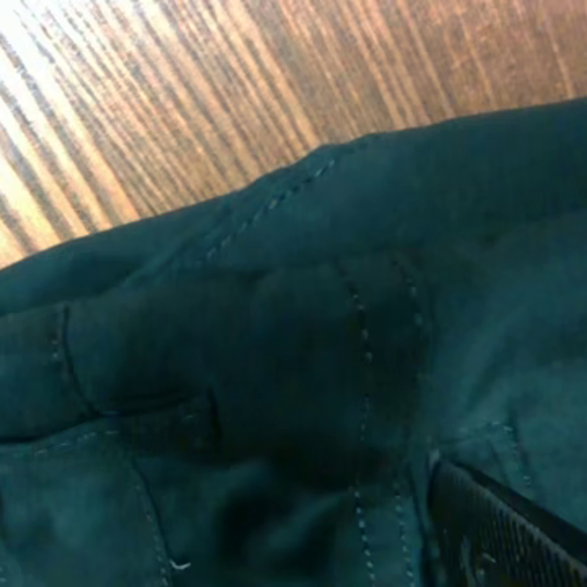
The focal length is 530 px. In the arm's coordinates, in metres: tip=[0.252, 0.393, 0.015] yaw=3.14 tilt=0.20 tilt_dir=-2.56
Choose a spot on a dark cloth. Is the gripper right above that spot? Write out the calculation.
Dark cloth: at (463, 292)
Where the gripper would land: (220, 473)
Gap right in the image ≈ 0.044 m
Gap up in the image ≈ 0.033 m
Image right, in the arm's axes = (cos(yaw), sin(yaw)) = (cos(3.14), sin(3.14)) = (-1.000, 0.002)
Image up, in the arm's axes = (-sin(yaw), cos(yaw)) = (-0.002, -1.000)
Move = gap right × image right + gap up × image up = 0.044 × (-1.000, 0.002) + 0.033 × (-0.002, -1.000) = (-0.044, -0.033) m
New position = tip + move = (0.252, 0.393) + (-0.044, -0.033) = (0.208, 0.360) m
Distance to move = √((-0.044)² + (-0.033)²) = 0.055 m
Lined up (within 0.02 m)? 0.055 ≥ 0.02, so no
